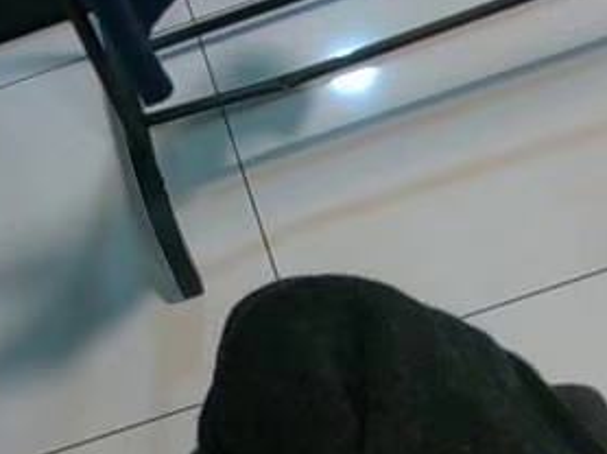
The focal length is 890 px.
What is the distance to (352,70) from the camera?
1062mm

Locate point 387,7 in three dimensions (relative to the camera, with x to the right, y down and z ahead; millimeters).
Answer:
(100, -260, 1108)

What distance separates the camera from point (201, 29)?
1122mm

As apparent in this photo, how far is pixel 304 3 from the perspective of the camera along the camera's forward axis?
1.136 metres

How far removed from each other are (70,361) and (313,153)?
0.344m

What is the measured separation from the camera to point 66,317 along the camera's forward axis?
3.097ft

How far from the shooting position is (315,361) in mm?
86

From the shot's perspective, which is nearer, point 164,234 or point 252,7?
point 164,234

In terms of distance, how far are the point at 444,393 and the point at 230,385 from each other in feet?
0.070

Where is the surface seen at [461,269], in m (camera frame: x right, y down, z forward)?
(0.157, 0.043, 0.894)

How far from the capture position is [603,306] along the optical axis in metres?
0.851

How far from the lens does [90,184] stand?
3.418 feet

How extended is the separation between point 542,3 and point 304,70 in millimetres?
289

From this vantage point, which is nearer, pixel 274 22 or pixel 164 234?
pixel 164 234

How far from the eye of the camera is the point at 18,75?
1.165 m

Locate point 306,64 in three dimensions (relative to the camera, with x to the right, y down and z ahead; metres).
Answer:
(0.004, -0.188, 1.079)

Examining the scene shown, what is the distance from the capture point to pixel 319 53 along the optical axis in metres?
1.084

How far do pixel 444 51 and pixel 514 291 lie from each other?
0.323 m

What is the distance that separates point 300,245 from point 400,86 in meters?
0.231

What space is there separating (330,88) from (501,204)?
251mm
